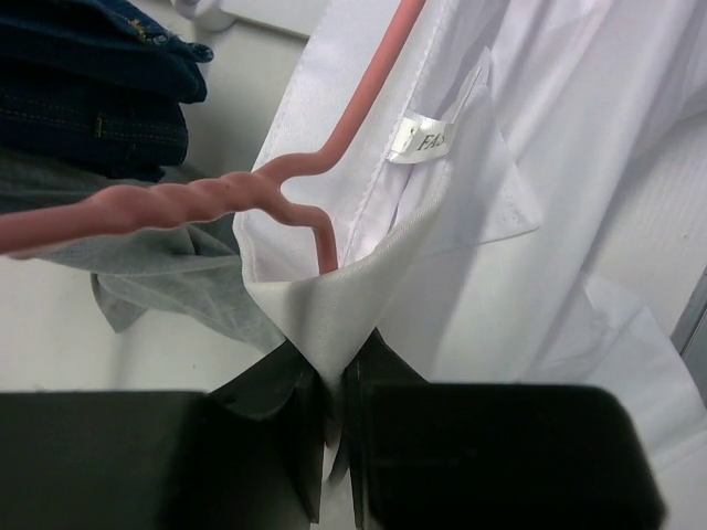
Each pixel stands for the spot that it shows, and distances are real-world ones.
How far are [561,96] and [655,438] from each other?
0.692ft

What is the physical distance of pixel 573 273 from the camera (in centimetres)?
26.9

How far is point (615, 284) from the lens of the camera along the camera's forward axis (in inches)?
9.87

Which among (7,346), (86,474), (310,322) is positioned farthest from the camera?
(7,346)

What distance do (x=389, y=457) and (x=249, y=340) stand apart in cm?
31.5

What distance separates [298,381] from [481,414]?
5.6cm

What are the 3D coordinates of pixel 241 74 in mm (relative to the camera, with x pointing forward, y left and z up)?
(350, 94, 160)

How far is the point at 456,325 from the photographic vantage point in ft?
0.956

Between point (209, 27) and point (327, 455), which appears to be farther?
point (209, 27)

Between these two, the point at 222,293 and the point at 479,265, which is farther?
the point at 222,293

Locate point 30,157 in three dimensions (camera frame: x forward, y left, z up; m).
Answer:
(0.225, 0.172, 0.060)

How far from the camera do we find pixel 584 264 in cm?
26.4

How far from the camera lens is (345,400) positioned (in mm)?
95

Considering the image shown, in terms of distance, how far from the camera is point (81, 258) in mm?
203

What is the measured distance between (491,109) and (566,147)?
5.2 cm

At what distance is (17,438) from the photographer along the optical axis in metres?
0.032

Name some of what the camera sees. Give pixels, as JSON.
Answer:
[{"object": "hanger", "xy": [188, 204]}]

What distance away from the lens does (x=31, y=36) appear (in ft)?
0.476
